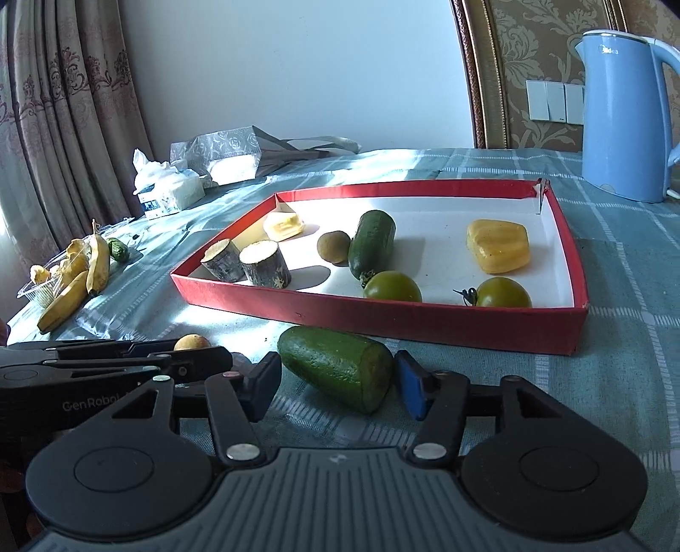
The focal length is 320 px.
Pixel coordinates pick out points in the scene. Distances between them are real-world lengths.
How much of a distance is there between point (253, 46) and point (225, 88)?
18.5 cm

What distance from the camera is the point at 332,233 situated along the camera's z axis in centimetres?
26.2

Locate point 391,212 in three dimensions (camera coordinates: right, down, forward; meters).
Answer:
(0.057, -0.076, 0.332)

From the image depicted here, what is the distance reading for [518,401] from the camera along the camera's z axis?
0.07 m

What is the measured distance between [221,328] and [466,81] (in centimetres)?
67.8

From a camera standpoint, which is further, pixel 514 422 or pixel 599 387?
pixel 599 387

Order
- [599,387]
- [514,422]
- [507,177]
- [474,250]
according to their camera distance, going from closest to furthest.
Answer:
[514,422], [599,387], [474,250], [507,177]

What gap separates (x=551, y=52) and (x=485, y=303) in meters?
0.65

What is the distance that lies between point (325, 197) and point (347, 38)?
57.5cm

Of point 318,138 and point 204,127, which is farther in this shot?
point 204,127

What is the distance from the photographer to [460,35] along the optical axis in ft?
1.52

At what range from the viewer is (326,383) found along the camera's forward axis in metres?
0.13

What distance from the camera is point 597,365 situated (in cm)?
12.6

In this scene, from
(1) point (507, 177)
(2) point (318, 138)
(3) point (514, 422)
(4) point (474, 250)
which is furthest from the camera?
(2) point (318, 138)

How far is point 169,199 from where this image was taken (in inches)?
23.14

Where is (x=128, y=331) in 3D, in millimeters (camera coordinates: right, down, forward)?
(-199, 46, 254)

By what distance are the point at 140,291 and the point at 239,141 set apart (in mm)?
423

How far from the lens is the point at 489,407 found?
0.268ft

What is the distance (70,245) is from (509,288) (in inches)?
23.21

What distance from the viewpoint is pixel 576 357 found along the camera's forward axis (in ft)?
0.45

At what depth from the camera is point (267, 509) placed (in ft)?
0.14

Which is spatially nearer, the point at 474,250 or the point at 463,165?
the point at 474,250

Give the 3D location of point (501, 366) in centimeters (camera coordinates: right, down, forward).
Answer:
(8.8, 4.4, 15.0)
